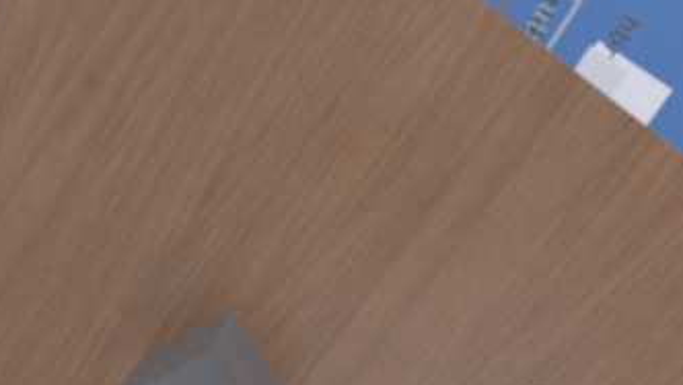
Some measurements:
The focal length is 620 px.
1. What is the distance between the point at (x=198, y=190) and the point at (x=350, y=103), measured point to point? Answer in centimetres.
6.2 cm
2. Say the depth of the point at (x=649, y=250). Answer in centimetres.
22.1 cm
3. So how far away from us is the point at (x=198, y=190) in this picture? Answer in centimetres.
22.0 cm
4. What distance is the point at (x=348, y=36) from the camera at? Answer in centimetres.
21.0 cm
5. What's the depth of the point at (x=430, y=227) in this frame? Answer in centimetres.
22.1 cm
6. Camera distance of the point at (x=280, y=25)? Answer in centimetres.
21.0 cm
